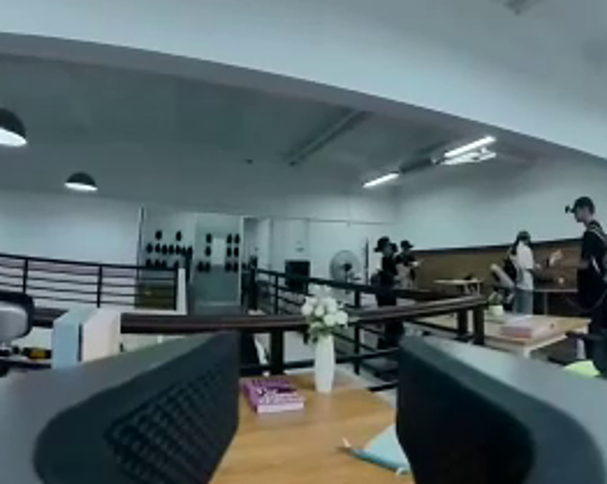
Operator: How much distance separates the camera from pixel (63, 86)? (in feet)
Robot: 12ft
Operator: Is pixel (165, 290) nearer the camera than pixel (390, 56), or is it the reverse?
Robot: pixel (390, 56)
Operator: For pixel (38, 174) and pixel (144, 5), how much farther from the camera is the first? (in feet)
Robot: 12ft
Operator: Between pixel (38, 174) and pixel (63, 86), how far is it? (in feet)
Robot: 6ft
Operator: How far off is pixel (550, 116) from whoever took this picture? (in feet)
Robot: 8ft
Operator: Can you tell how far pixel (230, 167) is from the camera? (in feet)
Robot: 20ft
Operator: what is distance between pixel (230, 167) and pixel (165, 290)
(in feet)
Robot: 8ft
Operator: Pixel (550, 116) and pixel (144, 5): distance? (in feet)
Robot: 10ft
